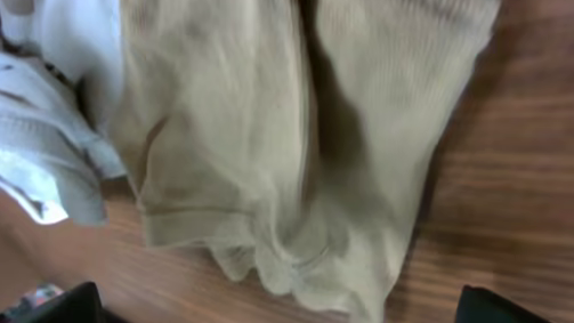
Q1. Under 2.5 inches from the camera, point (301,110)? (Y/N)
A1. N.

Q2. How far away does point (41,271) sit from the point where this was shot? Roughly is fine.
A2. 28 inches.

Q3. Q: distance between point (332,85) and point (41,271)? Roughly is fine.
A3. 33 inches.

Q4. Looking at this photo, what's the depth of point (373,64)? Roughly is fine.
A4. 3 inches.

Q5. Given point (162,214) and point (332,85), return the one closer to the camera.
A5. Point (332,85).

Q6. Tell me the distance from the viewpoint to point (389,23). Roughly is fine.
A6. 3 inches.

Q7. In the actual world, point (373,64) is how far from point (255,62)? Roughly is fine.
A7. 1 inch.

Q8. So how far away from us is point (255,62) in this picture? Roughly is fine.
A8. 3 inches.

